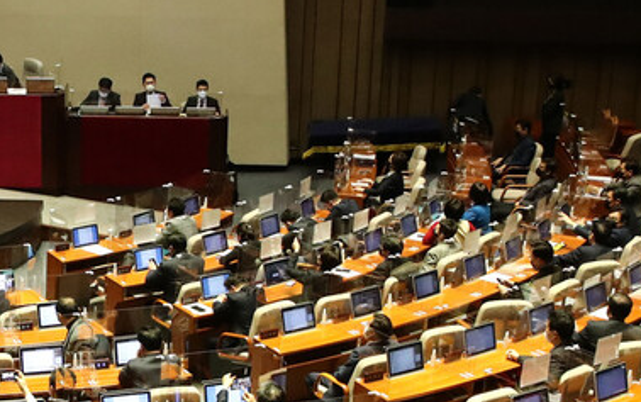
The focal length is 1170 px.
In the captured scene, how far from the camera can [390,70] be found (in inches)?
718

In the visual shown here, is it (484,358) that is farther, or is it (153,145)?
(153,145)

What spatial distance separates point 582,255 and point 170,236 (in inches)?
160

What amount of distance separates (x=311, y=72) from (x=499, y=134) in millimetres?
3079

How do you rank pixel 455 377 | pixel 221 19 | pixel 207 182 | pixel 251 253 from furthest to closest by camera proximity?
pixel 221 19 > pixel 207 182 > pixel 251 253 > pixel 455 377

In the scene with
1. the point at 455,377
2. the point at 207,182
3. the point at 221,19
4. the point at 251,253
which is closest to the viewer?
the point at 455,377

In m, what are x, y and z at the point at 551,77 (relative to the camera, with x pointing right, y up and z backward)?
(3.57, 1.92, -18.20)

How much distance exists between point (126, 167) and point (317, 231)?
14.3 ft

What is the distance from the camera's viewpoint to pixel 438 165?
17848mm

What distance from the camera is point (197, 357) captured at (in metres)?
9.41

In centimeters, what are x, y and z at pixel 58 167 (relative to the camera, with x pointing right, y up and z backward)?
(-358, 46, -1588)

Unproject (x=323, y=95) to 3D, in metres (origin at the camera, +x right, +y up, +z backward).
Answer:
(0.04, 1.66, -18.43)

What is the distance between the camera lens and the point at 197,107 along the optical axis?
52.3 ft

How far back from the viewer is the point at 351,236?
12.4 meters

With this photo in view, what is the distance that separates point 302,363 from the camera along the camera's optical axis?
31.0ft

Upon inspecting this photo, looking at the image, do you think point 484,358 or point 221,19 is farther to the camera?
point 221,19

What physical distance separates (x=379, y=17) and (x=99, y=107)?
4682mm

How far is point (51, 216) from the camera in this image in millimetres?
15124

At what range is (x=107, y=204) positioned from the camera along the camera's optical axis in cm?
1590

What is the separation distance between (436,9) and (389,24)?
0.74 meters

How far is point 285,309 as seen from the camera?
9668mm

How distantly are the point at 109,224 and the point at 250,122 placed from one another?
3.48m
